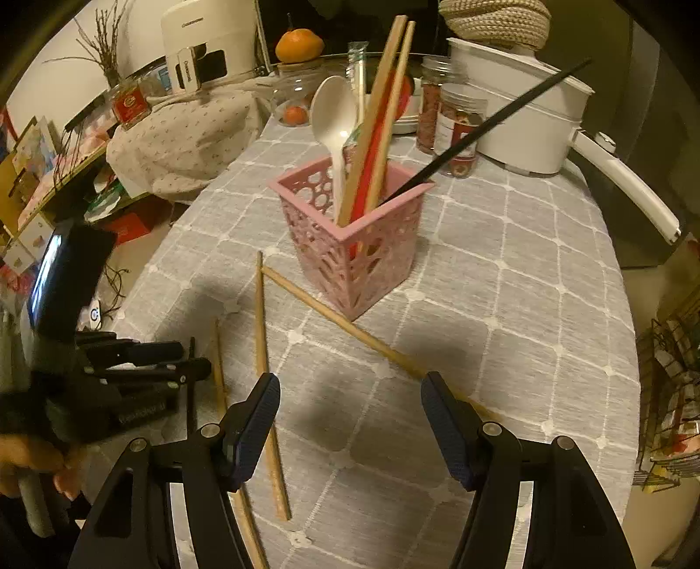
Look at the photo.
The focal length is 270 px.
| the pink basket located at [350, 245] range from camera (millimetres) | 137 |
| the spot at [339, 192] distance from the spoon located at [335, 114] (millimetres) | 58 |
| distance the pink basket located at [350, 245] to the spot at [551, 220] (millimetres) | 285 |
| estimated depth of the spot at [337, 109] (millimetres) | 146 |
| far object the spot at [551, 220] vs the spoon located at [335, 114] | spot at [551, 220] |
